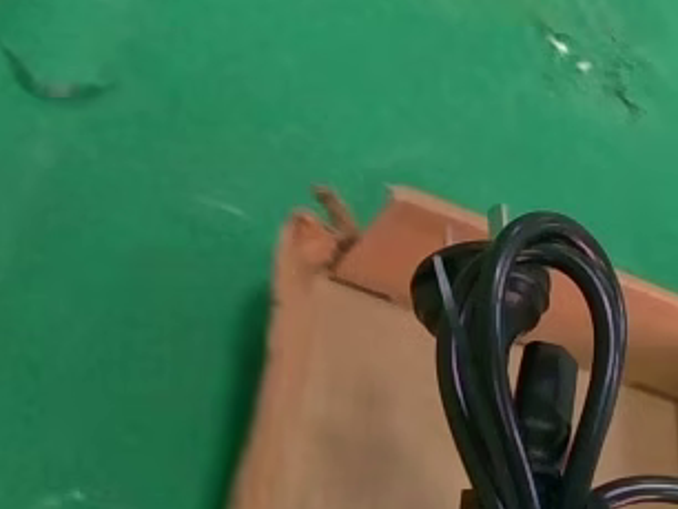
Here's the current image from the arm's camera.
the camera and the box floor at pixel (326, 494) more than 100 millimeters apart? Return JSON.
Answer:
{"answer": true}
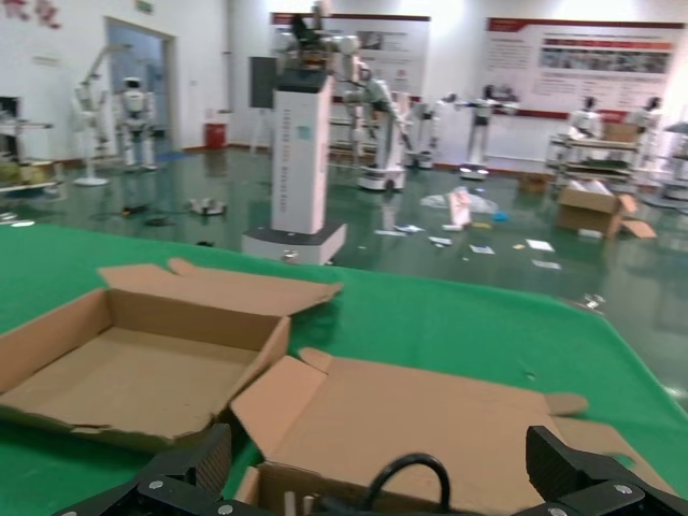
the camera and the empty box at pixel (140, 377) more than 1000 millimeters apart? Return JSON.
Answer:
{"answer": false}
